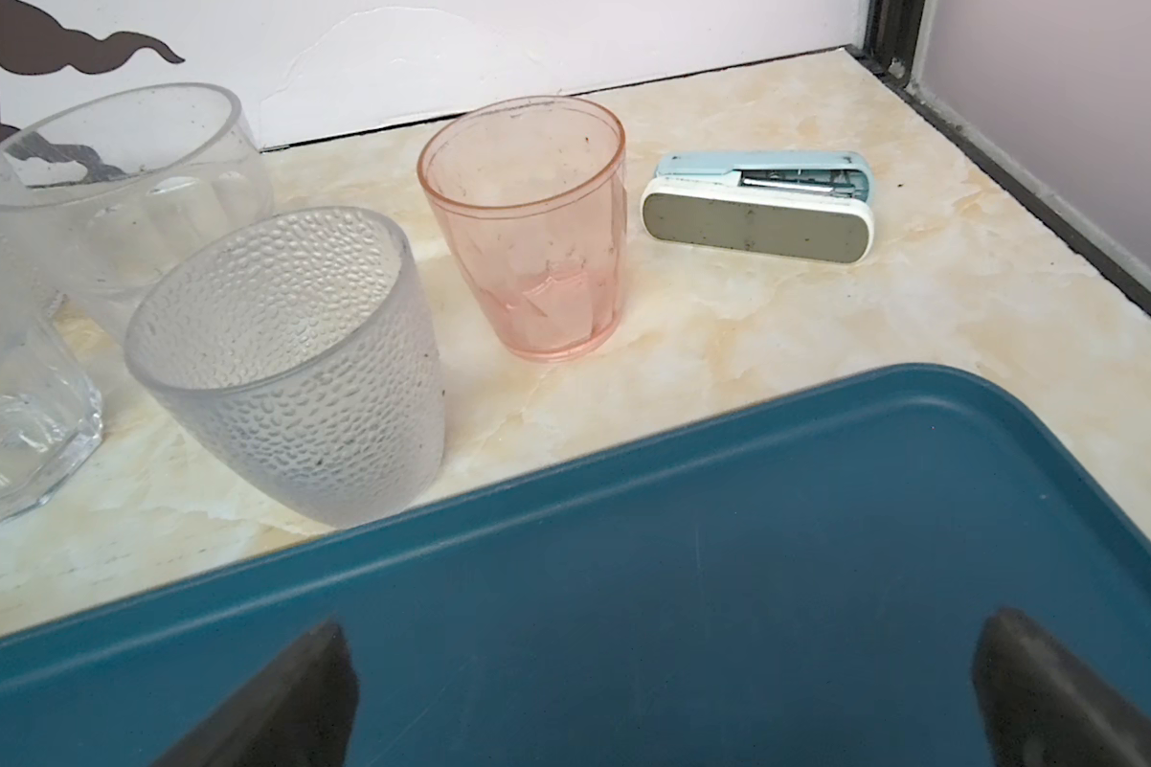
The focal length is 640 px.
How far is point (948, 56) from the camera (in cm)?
47.0
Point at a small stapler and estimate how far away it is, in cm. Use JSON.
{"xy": [756, 202], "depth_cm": 29.3}
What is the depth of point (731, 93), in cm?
43.2
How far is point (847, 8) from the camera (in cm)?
50.2
